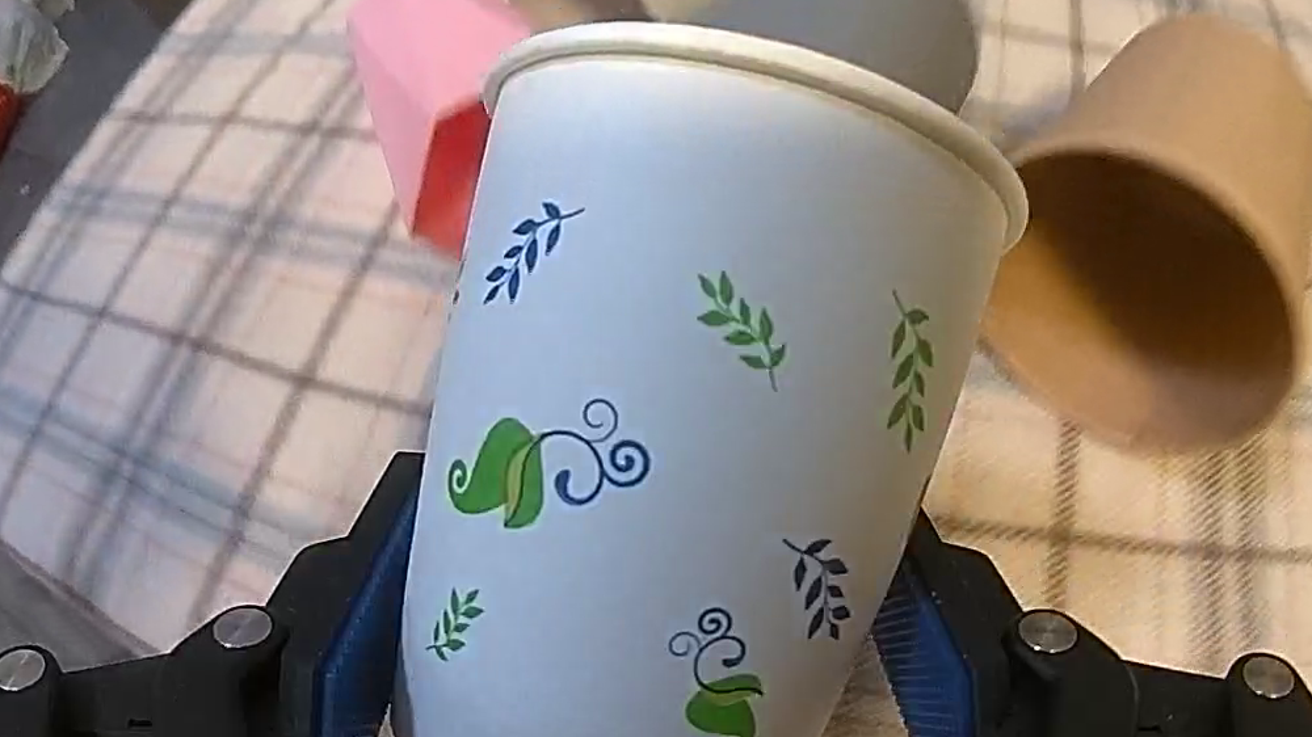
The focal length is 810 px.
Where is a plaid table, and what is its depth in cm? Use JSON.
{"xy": [188, 273], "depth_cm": 24.5}
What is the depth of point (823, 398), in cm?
7.5
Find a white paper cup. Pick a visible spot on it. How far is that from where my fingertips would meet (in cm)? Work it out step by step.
Where the fingertips would meet: pixel (651, 483), depth ≈ 12.9 cm
White paper cup: pixel (699, 430), depth ≈ 7.3 cm
Forward = object depth - fingertip depth = 7.3 - 12.9 = -5.6 cm
Right of the fingertips ≈ 0.4 cm
Down from the fingertips ≈ -2.1 cm
Total distance = √(forward² + right² + down²) = √((-5.6)² + 0.4² + (-2.1)²) = 6.0 cm
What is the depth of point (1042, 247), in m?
0.201
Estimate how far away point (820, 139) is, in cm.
7.4
